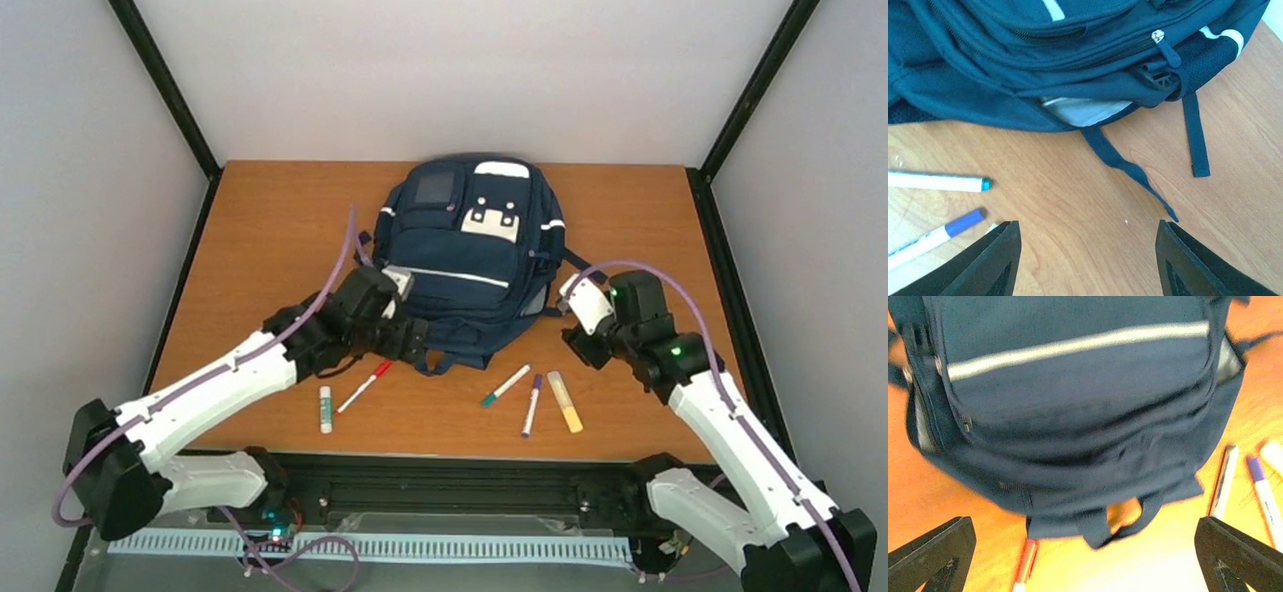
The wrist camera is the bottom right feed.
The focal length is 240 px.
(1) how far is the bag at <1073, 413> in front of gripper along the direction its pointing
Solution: 122 millimetres
